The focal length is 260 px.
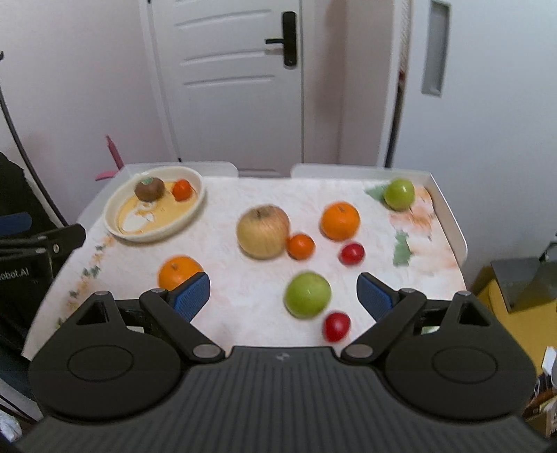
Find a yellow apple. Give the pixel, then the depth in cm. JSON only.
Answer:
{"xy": [263, 230], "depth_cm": 31.8}

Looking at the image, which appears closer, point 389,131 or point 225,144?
point 389,131

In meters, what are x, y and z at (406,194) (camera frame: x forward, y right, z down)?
(0.386, 0.202, -0.032)

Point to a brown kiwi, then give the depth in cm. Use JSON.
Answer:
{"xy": [149, 189], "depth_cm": 43.0}

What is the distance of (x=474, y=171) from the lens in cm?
49.0

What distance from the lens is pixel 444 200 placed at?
0.372 meters

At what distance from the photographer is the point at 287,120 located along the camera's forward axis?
4.168 feet

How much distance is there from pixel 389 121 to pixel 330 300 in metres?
0.364

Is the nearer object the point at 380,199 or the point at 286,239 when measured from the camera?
the point at 286,239

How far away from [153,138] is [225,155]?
43.5 cm

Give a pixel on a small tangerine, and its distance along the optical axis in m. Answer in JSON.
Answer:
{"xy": [182, 189], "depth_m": 0.431}

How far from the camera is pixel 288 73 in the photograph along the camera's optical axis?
3.620ft

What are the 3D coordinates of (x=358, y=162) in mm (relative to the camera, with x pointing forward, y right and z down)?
(739, 230, -153)

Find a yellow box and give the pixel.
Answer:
[515, 314]

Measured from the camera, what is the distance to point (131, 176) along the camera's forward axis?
1.682 ft

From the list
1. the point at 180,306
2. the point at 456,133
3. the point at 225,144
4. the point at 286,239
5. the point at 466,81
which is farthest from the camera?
the point at 225,144

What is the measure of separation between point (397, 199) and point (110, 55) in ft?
4.016

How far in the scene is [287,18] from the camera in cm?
91.0

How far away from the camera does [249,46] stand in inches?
40.48

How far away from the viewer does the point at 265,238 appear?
0.319 metres

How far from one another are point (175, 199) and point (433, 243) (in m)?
0.442
